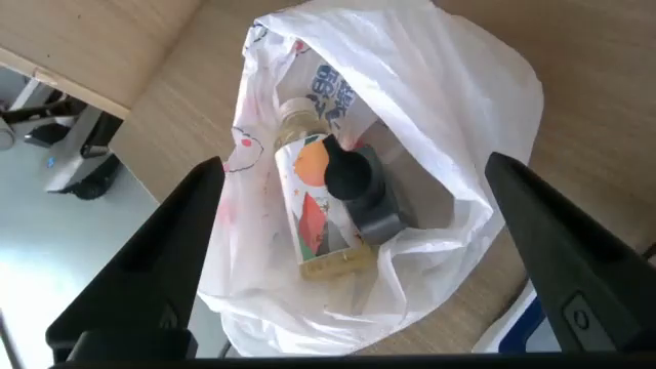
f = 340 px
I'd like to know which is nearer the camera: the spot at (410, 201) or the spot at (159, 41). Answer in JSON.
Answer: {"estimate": "spot at (410, 201)"}
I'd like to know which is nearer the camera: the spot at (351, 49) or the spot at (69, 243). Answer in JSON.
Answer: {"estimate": "spot at (351, 49)"}
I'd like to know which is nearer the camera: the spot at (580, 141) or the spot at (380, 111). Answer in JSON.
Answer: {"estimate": "spot at (380, 111)"}
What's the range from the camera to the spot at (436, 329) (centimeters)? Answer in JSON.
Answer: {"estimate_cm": 28.1}
